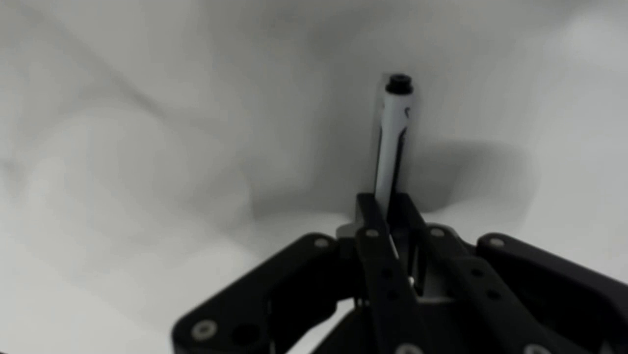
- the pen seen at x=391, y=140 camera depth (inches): 5.8
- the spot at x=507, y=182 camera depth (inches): 6.5
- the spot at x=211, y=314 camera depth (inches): 3.5
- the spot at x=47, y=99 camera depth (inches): 5.7
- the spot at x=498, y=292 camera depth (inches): 3.5
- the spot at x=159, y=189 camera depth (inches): 6.6
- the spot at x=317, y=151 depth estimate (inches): 6.1
